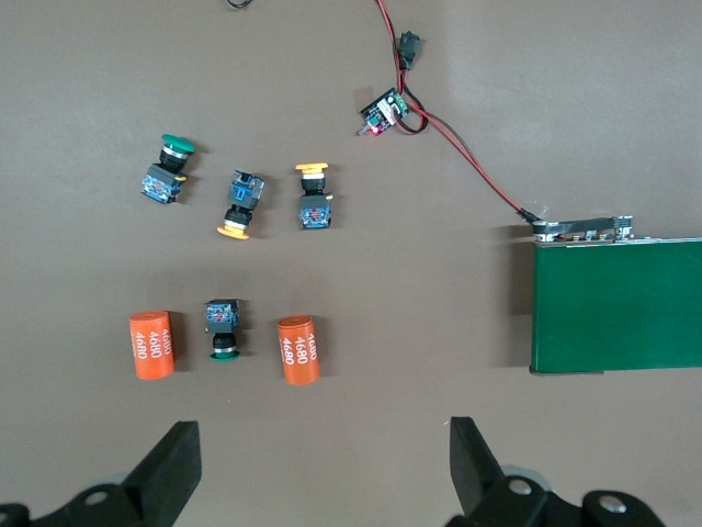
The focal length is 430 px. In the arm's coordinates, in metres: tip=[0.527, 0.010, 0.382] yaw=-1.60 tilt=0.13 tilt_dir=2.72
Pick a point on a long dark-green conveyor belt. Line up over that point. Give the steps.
Long dark-green conveyor belt: pixel (616, 304)
Spot straight below the gripper: (361, 254)
Offset right in the picture ~ 0.291 m
Offset up in the picture ~ -0.048 m
Picture right, in the arm's axes = (cos(yaw), sin(yaw)) = (cos(-1.60), sin(-1.60)) = (-0.029, -1.000)
Picture up, in the arm's axes = (-sin(yaw), cos(yaw)) = (1.000, -0.029)
Move = offset right * picture right + offset up * picture up = 0.291 * (-0.029, -1.000) + (-0.048) * (1.000, -0.029) = (-0.056, -0.290) m
Target = tip + move = (0.527, 0.010) + (-0.056, -0.290) = (0.471, -0.280) m
Distance to move = sqrt((-0.056)**2 + (-0.290)**2) = 0.295 m
Lined up already (within 0.02 m)? 0.295 >= 0.02, so no
